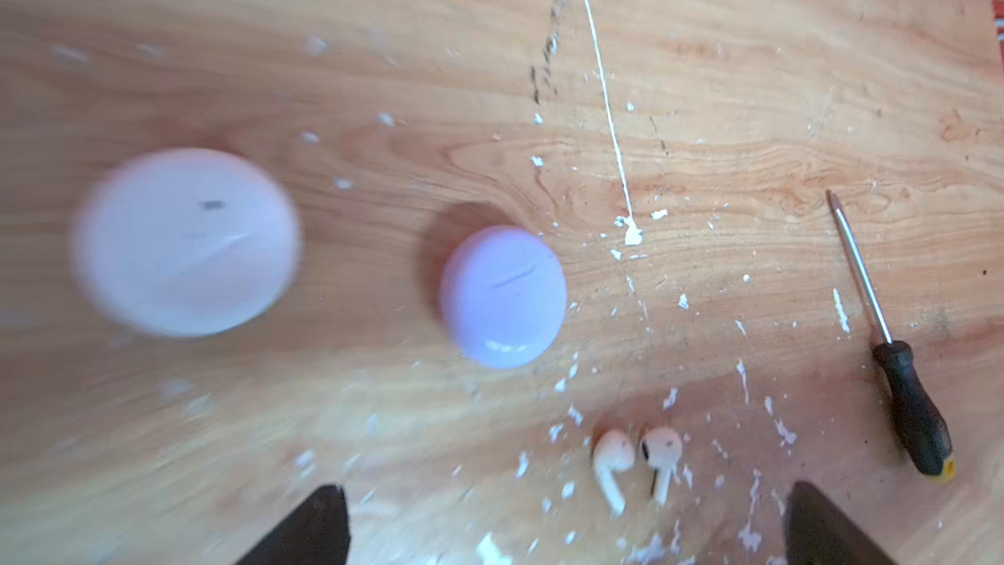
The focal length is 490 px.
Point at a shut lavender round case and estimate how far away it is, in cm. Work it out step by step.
Pixel: (504, 295)
Endpoints: (438, 297), (567, 297)
Apparent span = 567 - 438 = 129 px
Actual span ≈ 4.9 cm
Distance from the camera = focal length · actual span / apparent span = 490 · 4.9 / 129 = 18.6 cm
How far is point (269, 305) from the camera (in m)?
0.146
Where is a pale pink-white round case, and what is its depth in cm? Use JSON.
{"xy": [187, 243], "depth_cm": 13.1}
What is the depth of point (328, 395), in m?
0.162
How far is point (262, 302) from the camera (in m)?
0.143
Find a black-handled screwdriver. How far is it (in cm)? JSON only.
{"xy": [909, 393], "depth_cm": 31.6}
